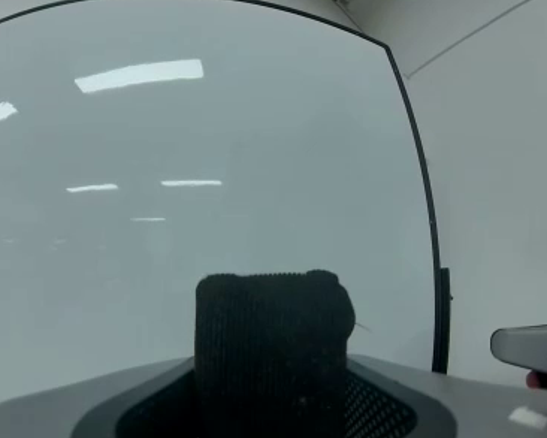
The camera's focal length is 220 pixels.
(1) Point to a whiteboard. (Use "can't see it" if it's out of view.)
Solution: 141,199
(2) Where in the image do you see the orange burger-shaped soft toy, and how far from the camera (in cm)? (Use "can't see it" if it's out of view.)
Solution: can't see it
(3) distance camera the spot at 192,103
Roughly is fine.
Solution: approximately 29 cm
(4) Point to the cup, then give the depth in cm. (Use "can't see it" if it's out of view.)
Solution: can't see it
